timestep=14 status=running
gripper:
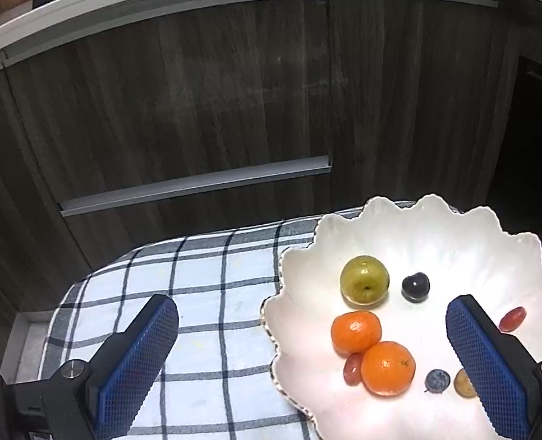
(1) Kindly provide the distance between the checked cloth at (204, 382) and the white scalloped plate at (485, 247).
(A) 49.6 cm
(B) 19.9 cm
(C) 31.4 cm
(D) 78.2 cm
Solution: (C) 31.4 cm
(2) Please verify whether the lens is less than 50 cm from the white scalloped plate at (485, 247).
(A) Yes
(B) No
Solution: (A) Yes
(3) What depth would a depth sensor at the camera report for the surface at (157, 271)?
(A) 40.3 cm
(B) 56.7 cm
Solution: (A) 40.3 cm
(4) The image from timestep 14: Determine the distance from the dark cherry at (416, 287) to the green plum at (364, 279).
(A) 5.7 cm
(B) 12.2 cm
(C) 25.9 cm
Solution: (A) 5.7 cm
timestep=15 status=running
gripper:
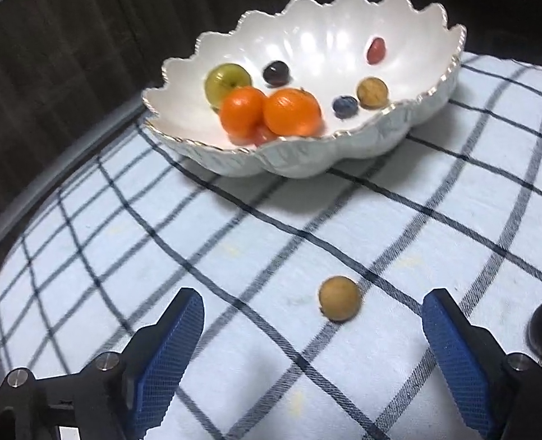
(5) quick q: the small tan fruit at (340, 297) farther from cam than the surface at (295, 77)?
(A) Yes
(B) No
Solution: (B) No
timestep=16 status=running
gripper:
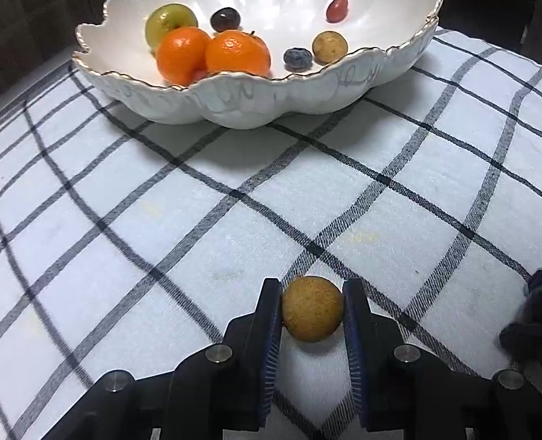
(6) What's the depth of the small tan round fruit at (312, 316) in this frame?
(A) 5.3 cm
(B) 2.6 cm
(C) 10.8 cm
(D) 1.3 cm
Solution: (C) 10.8 cm
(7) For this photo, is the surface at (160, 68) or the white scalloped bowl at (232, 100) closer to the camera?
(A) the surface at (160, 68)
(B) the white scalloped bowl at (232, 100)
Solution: (B) the white scalloped bowl at (232, 100)
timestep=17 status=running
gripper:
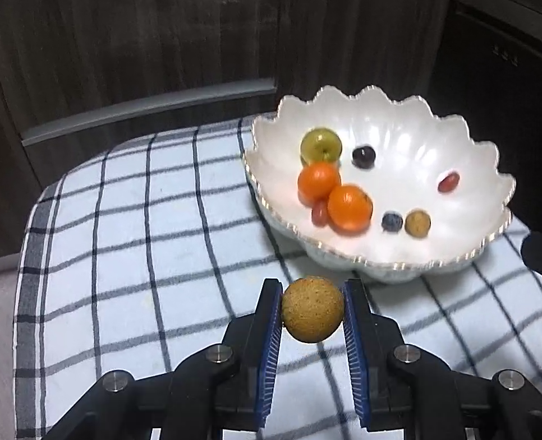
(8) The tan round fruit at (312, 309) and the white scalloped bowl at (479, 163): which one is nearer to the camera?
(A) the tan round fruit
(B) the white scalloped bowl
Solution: (A) the tan round fruit
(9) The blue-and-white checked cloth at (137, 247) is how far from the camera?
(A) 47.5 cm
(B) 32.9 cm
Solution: (B) 32.9 cm
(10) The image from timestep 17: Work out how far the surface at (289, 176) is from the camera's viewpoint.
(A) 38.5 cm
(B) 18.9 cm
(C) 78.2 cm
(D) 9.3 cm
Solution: (A) 38.5 cm
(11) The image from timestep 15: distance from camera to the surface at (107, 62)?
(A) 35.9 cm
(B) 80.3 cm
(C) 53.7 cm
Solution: (C) 53.7 cm
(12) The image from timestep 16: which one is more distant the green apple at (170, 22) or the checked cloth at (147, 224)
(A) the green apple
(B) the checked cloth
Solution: (A) the green apple
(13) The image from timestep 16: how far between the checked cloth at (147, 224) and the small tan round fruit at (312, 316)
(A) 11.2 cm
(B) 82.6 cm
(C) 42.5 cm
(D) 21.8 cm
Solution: (A) 11.2 cm
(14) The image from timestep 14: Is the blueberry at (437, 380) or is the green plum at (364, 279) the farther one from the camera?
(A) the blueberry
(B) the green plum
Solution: (B) the green plum
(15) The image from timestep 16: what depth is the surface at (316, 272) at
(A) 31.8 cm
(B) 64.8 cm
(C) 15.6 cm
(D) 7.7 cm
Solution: (C) 15.6 cm
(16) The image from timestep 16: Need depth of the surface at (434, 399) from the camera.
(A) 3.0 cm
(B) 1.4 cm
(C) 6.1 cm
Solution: (C) 6.1 cm
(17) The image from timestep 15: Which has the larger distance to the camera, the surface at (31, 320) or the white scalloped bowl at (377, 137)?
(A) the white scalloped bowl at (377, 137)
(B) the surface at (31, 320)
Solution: (B) the surface at (31, 320)
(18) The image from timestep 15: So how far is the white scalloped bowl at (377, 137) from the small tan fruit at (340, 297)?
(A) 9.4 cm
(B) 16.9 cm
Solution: (A) 9.4 cm
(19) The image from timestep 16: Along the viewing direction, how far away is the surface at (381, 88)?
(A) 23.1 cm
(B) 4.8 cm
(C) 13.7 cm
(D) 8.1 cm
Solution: (A) 23.1 cm
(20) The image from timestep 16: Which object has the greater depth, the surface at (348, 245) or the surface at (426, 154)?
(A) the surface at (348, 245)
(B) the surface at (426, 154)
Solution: (B) the surface at (426, 154)
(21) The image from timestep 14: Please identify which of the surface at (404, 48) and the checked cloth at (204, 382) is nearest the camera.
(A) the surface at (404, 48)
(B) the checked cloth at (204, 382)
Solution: (B) the checked cloth at (204, 382)
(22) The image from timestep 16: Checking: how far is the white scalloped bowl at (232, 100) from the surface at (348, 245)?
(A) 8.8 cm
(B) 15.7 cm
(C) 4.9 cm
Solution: (A) 8.8 cm
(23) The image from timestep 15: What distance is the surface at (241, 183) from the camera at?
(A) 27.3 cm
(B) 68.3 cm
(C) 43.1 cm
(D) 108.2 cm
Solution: (A) 27.3 cm
